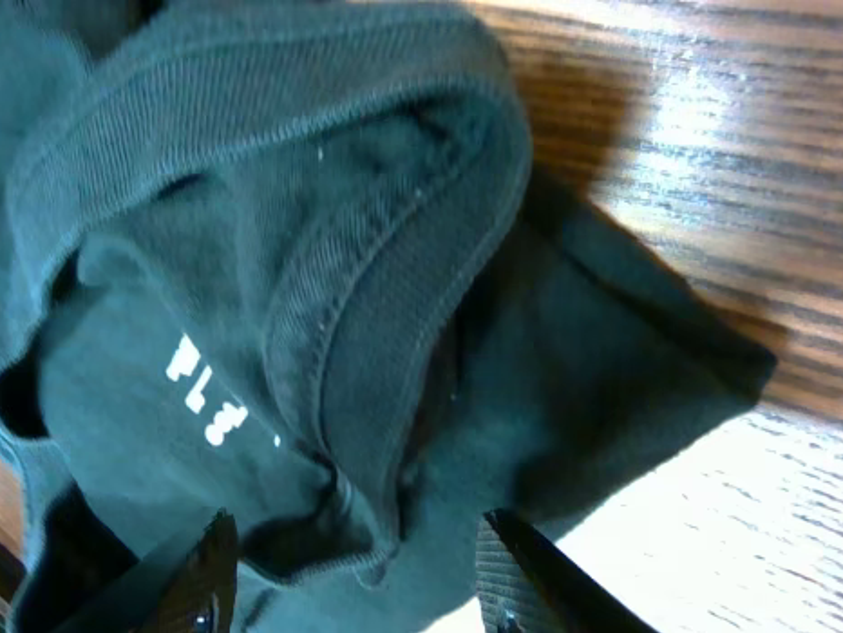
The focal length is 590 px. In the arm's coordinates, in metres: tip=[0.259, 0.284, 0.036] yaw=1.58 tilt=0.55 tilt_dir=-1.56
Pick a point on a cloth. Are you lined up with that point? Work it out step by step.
Cloth: at (518, 371)
Where the gripper would land: (409, 473)
Gap right in the picture ≈ 0.015 m
Gap up in the picture ≈ 0.023 m
Picture right, in the arm's axes = (cos(yaw), sin(yaw)) = (cos(1.58), sin(1.58)) = (-0.009, 1.000)
Picture up, in the arm's axes = (-sin(yaw), cos(yaw)) = (-1.000, -0.009)
Move = gap right × picture right + gap up × picture up = 0.015 × (-0.009, 1.000) + 0.023 × (-1.000, -0.009) = (-0.023, 0.015) m
New position = tip + move = (0.259, 0.284) + (-0.023, 0.015) = (0.236, 0.299) m
Length of the move = √((-0.023)² + 0.015²) = 0.027 m
Lined up (within 0.02 m)? 0.027 ≥ 0.02, so no
